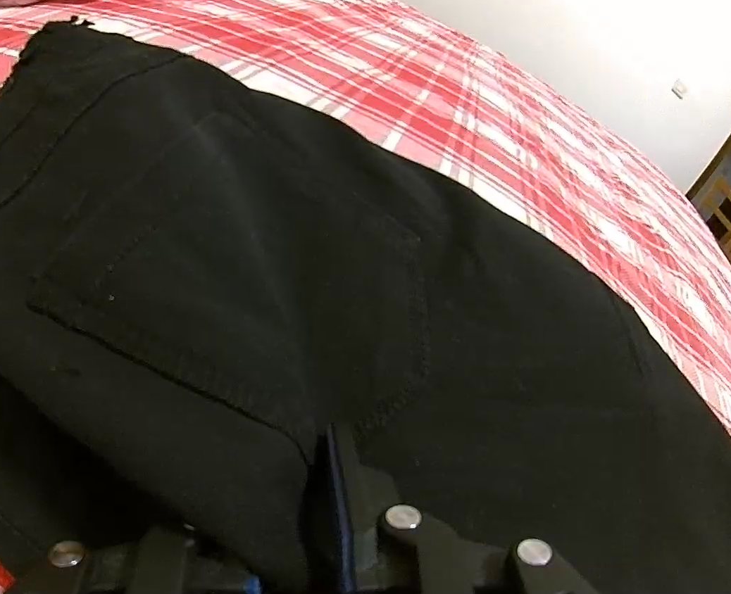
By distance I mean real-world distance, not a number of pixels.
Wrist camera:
Point (365,393) and point (476,93) sit about 51.1 centimetres from each other.
Point (415,575) lies at roughly 6.2 centimetres from the camera.
In the real scene, point (98,108) and point (198,273) are separated by 6.7 centimetres, point to point.
